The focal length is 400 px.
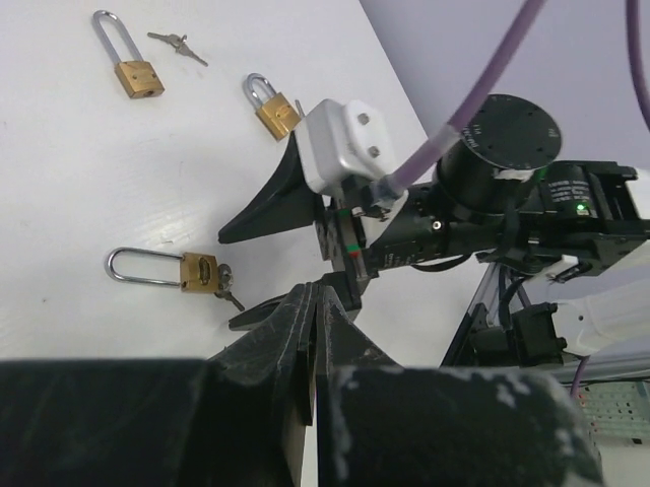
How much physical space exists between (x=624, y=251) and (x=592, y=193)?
0.043 metres

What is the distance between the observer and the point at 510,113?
212 mm

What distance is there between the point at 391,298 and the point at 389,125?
12.12 inches

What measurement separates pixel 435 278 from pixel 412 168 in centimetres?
45.0

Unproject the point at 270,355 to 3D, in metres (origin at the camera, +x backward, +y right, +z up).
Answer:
(-0.081, -0.012, -0.022)

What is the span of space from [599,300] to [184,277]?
465 mm

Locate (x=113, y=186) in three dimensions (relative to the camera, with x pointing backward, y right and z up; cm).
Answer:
(-28.6, -15.6, 4.4)

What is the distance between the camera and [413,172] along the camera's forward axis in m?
0.174

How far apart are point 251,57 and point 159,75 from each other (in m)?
0.134

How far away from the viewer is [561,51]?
2.141 ft

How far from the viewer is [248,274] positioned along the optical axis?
34.9cm

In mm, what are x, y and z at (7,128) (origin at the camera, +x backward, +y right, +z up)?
(-248, -203, 75)

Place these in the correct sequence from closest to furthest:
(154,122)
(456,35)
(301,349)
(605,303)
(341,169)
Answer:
(301,349), (341,169), (154,122), (605,303), (456,35)

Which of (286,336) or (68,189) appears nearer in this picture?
(286,336)

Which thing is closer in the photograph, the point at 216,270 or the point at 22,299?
the point at 22,299

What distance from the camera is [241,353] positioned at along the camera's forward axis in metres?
0.082

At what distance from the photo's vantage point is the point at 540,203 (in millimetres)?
255

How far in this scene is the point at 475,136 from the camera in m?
0.205

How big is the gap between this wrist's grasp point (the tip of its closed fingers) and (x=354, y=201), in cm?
5.4

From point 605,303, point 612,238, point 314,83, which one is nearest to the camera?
point 612,238

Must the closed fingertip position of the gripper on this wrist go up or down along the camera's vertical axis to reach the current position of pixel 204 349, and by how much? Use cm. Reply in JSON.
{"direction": "down", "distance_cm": 6.1}

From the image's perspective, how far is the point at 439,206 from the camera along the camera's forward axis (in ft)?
0.840

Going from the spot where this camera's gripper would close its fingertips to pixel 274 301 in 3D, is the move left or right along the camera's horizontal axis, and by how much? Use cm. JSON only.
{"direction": "left", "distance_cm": 3.2}

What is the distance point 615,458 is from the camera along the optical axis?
112.1cm

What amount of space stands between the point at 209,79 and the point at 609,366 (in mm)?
883

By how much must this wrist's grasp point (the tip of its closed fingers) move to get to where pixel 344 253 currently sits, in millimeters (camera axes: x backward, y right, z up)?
(-75, 13, 13)

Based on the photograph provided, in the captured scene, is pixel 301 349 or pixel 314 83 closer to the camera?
pixel 301 349
